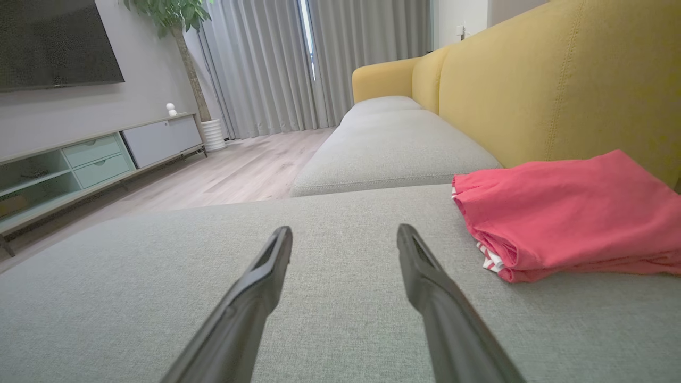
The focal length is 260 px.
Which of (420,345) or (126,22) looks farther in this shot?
(126,22)

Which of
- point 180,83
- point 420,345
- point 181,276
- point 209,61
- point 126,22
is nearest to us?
point 420,345

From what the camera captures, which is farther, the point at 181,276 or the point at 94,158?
the point at 94,158

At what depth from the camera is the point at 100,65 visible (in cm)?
206.2

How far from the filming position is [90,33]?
1.973m

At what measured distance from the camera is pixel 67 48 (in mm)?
1810

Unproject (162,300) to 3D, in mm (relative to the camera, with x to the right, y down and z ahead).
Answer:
(-188, 92, 270)

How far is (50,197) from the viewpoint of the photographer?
1.645 metres

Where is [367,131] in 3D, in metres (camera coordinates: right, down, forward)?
(0.104, -0.317, 1.020)

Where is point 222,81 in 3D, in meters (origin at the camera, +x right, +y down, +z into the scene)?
(-1.647, -1.820, 3.586)

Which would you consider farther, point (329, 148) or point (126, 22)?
point (126, 22)

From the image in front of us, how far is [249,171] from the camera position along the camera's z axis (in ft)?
7.007

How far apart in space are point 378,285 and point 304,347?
3.29 inches

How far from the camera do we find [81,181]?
5.561ft

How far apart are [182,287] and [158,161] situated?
2.541 metres

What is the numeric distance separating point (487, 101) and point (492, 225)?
26.65 inches

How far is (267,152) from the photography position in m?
2.702

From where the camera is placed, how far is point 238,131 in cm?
387.1

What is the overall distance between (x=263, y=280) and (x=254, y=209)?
39.9 cm

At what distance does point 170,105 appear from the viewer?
2727mm

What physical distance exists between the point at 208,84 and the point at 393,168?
154.03 inches

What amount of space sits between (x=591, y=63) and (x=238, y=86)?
3.957 metres

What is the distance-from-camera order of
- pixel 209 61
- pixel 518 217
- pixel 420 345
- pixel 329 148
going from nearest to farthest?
pixel 420 345, pixel 518 217, pixel 329 148, pixel 209 61
